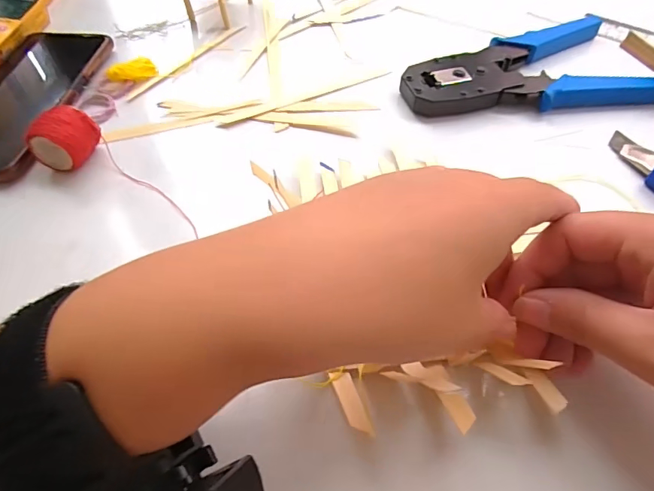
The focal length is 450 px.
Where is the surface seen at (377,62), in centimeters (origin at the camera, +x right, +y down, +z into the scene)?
(4.1, -15.0, 36.4)

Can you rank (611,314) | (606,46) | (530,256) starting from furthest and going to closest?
(606,46) → (530,256) → (611,314)

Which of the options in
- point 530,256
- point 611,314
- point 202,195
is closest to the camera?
point 611,314

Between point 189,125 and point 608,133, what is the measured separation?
0.29 m

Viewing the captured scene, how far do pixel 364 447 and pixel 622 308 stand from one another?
0.390 ft

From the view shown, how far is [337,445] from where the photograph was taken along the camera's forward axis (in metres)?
0.20

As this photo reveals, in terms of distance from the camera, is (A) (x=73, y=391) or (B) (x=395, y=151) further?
(B) (x=395, y=151)

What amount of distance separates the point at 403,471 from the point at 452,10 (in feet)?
1.30

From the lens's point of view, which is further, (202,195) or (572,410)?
(202,195)

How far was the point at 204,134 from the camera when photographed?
310 mm

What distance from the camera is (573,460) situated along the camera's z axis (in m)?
0.20

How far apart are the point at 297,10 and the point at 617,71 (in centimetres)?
26.6

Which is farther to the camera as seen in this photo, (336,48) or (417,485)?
(336,48)

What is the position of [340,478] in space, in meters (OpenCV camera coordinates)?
(0.005, 0.097, 0.191)

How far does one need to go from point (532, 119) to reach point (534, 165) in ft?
0.16

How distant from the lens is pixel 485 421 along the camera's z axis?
8.11 inches

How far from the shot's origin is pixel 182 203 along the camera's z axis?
0.906 feet

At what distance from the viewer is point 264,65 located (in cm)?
36.2

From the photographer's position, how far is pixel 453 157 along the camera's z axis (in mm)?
301

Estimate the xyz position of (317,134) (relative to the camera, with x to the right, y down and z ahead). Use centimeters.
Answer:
(-0.7, -7.9, 31.6)

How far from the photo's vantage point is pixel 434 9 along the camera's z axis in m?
0.42

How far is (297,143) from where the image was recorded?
0.31 m

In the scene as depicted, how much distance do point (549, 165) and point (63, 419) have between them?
0.993ft
